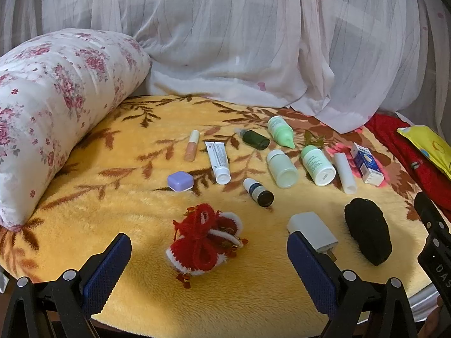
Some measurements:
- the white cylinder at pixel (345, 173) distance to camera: 31.3 cm.
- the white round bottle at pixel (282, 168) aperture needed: 4.1 cm.
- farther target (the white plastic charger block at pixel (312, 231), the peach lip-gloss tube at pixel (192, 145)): The peach lip-gloss tube.
